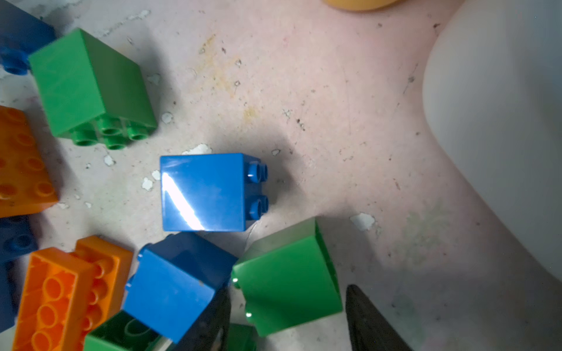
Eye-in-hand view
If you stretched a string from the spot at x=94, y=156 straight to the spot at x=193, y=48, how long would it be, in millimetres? About 92 millimetres
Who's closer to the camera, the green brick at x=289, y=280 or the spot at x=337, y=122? The green brick at x=289, y=280
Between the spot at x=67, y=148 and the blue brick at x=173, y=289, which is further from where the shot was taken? The spot at x=67, y=148
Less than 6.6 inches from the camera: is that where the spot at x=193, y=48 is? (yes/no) Yes
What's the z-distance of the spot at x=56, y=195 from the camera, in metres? About 0.133 metres
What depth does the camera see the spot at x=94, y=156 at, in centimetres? About 12.9 centimetres
